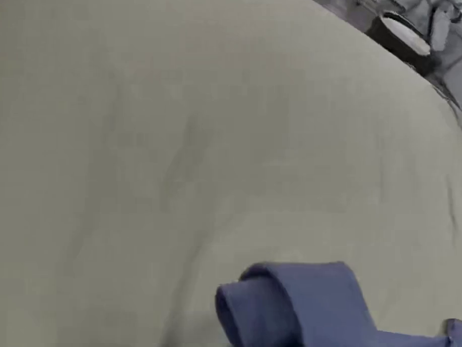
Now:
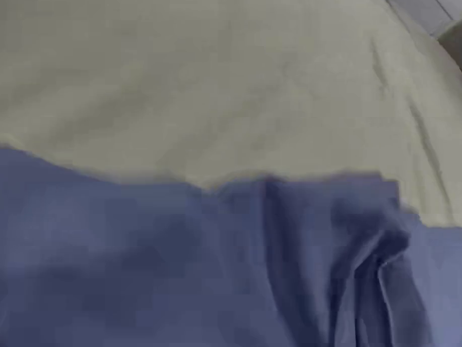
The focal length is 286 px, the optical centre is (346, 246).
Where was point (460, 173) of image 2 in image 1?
out of view
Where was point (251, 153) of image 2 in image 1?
[403, 303]
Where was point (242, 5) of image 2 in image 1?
[386, 202]
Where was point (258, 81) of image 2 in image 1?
[401, 263]
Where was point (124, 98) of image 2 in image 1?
[363, 282]
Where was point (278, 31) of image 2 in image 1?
[404, 219]
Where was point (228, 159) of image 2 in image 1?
[397, 307]
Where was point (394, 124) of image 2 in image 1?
[456, 266]
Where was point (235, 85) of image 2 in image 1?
[394, 268]
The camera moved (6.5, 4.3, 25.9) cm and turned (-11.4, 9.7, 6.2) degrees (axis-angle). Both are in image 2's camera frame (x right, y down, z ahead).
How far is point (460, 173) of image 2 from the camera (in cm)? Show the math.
In image 1: out of view, so can't triangulate
Estimated depth ~ 41.1 cm
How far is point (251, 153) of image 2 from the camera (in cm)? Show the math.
In image 1: (403, 303)
Lens distortion: too large to triangulate
Estimated depth ~ 14.1 cm
